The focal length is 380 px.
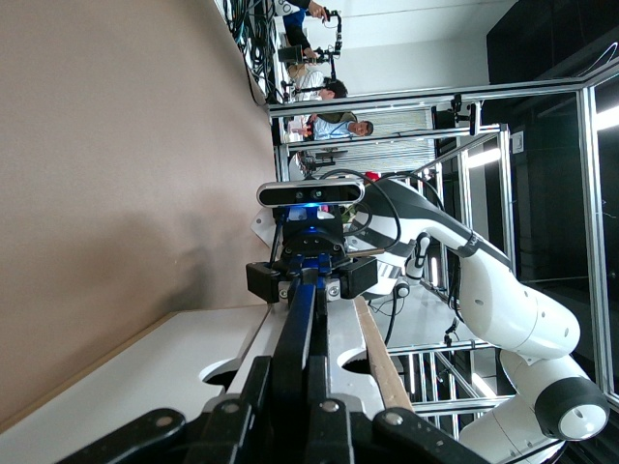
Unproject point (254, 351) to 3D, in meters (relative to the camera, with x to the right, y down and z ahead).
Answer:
(-0.039, 0.078, 0.252)

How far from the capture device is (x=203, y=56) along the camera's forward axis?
0.623 meters

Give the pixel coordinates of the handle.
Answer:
[295,333]

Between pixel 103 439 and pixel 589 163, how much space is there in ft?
5.491

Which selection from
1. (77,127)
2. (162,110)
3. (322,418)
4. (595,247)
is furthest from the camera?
(595,247)

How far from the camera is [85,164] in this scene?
285 millimetres

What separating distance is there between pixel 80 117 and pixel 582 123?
5.328 feet

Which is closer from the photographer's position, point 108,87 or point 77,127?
point 77,127

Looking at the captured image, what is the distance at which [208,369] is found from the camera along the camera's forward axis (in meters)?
0.242

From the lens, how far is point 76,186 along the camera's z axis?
27.2 cm

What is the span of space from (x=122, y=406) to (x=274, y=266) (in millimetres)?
191

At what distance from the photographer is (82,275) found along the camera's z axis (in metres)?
0.271

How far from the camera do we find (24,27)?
23.6 centimetres

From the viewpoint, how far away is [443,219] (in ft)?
1.842

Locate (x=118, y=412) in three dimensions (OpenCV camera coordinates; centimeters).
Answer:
(-10.2, 9.2, 19.5)

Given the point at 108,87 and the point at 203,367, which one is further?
the point at 108,87

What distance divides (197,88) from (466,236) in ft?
1.546

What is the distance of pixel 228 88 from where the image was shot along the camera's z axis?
0.790 meters
